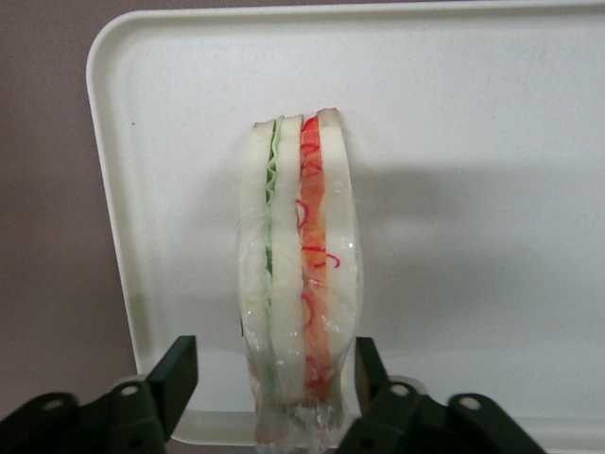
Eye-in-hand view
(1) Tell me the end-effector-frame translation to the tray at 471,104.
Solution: right 10.0 cm, up 11.3 cm and forward 4.8 cm
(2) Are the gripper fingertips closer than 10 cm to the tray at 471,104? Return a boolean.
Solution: false
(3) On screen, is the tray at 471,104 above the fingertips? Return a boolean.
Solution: true
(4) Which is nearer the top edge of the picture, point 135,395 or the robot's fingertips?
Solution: the robot's fingertips
